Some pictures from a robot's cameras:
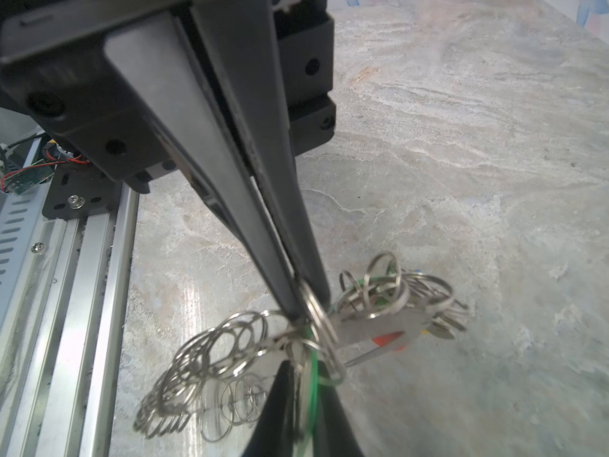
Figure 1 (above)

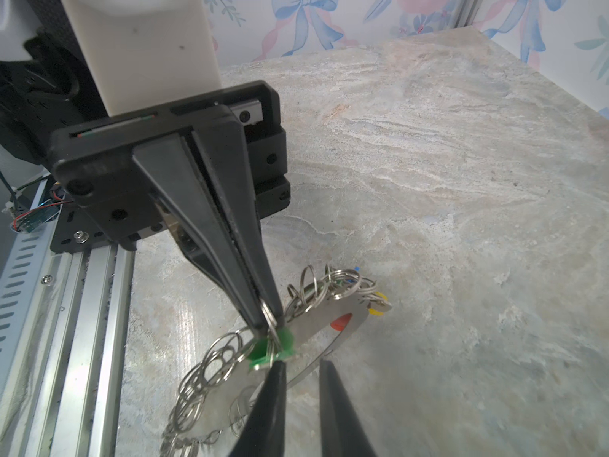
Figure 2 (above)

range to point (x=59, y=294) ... 0.266 m
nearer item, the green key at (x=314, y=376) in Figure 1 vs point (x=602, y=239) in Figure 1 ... the green key at (x=314, y=376) in Figure 1
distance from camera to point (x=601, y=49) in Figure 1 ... 0.399 m
